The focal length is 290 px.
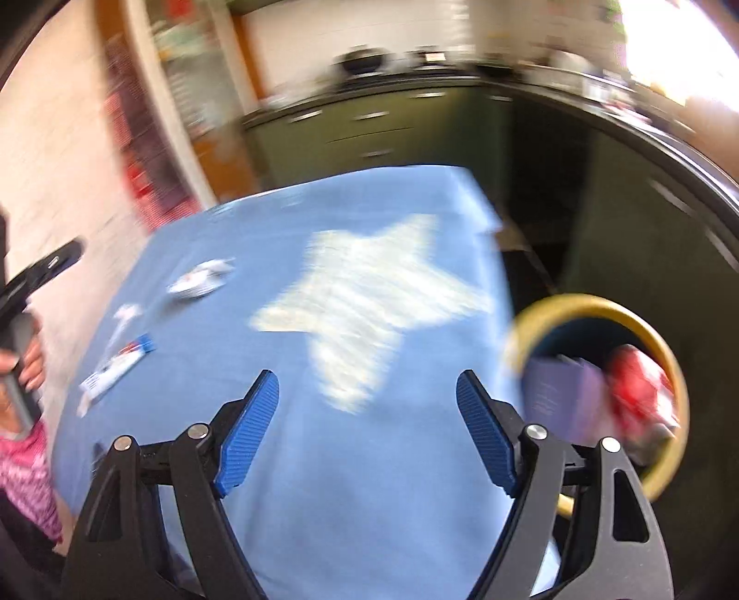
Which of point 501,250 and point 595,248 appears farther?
point 501,250

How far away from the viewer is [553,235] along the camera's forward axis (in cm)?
89.6

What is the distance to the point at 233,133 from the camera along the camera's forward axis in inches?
44.76

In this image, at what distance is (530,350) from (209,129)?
4.468 feet

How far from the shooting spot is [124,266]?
81.1 centimetres

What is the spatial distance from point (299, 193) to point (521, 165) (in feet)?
3.566

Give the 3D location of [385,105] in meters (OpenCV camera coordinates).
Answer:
(0.098, -0.991, 1.193)

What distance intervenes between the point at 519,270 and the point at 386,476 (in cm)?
122.2

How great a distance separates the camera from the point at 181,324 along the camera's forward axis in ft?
0.930

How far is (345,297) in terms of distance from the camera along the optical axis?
0.257 metres

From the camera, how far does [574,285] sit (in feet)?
2.639

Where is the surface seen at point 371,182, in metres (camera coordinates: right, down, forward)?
(0.007, -0.167, 0.372)

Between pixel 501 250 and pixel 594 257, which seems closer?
pixel 594 257

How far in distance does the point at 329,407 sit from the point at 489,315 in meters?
0.139

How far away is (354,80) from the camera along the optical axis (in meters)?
1.286

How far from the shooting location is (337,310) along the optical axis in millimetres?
247

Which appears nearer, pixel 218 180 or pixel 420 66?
pixel 218 180

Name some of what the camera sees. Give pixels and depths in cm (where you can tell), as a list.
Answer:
- cloth [360, 485]: 14.6 cm
- red can [640, 393]
- wrapper [201, 282]: 29.0 cm
- purple box [561, 397]: 20.0 cm
- yellow-rimmed bin [665, 351]
